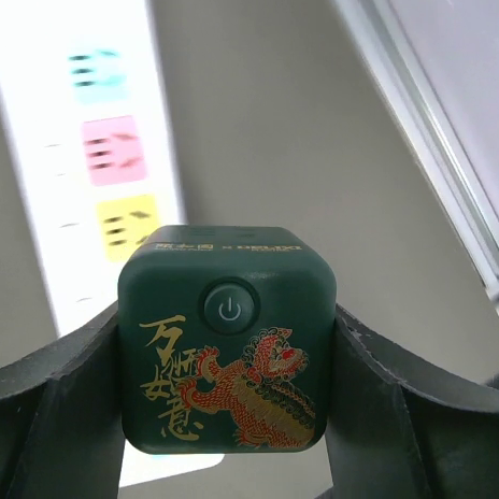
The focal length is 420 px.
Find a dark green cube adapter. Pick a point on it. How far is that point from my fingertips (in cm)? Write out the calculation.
Where the fingertips would meet: pixel (228, 301), depth ≈ 14.9 cm
Dark green cube adapter: pixel (228, 305), depth ≈ 10.2 cm
Ahead = object depth − fingertip depth = 10.2 − 14.9 = -4.7 cm
Right of the fingertips ≈ 0.1 cm
Down from the fingertips ≈ -0.5 cm
Distance = √(ahead² + right² + down²) = √((-4.7)² + 0.1² + (-0.5)²) = 4.7 cm
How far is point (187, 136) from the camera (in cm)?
25.2
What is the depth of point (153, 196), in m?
0.23
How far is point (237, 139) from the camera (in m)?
0.26
